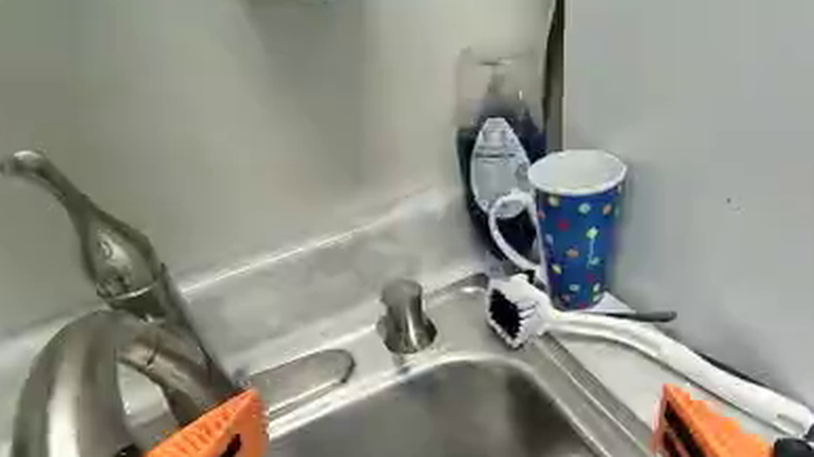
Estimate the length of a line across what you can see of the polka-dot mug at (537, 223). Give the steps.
Real span: about 12.7 cm
Opposite edges: (488, 216), (613, 234)
Span in pixels = sqrt((613 - 488)^2 + (234 - 216)^2) = 126 px
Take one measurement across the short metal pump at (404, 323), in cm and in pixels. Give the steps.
Real span: about 7.3 cm
Opposite edges: (390, 283), (415, 352)
Span in pixels = sqrt((415 - 390)^2 + (352 - 283)^2) = 73 px
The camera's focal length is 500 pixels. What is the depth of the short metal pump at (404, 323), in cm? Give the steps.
Depth = focal length * real span / span in pixels = 500 * 7.3 / 73 = 50.0 cm
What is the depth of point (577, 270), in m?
0.49
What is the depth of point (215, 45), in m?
0.41
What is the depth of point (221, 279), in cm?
48.7
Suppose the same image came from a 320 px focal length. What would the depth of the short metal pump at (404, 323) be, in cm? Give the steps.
Depth = focal length * real span / span in pixels = 320 * 7.3 / 73 = 32.0 cm
